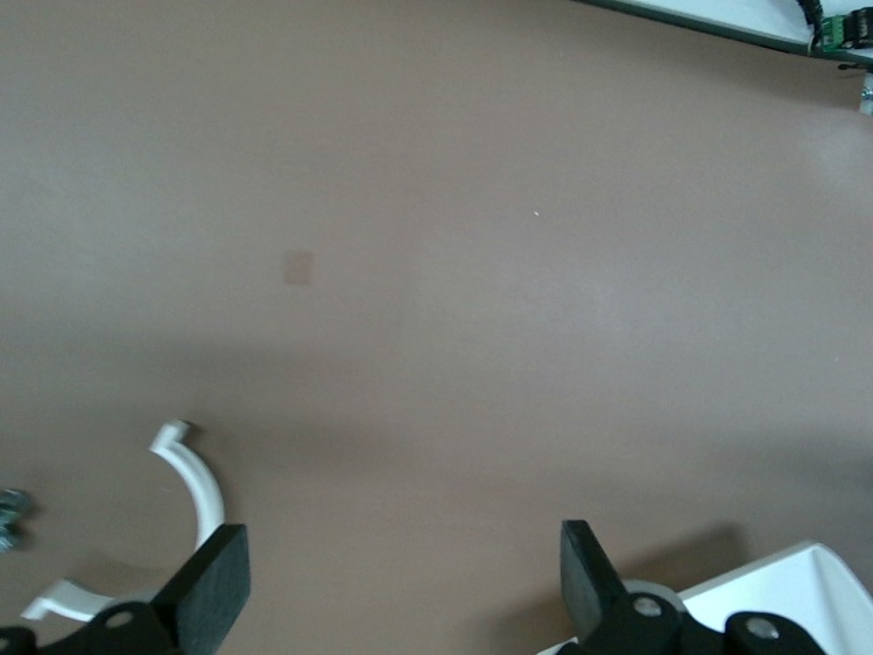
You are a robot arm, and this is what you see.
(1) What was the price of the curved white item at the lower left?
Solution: Cannot be determined from the photo.
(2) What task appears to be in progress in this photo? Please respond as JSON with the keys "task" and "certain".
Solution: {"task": "unclear; the gripper is open above a mostly bare brownish surface and is not visibly holding anything", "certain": false}
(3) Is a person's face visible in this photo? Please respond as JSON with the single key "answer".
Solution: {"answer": "no"}
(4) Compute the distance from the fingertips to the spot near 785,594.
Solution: 42.5 cm.
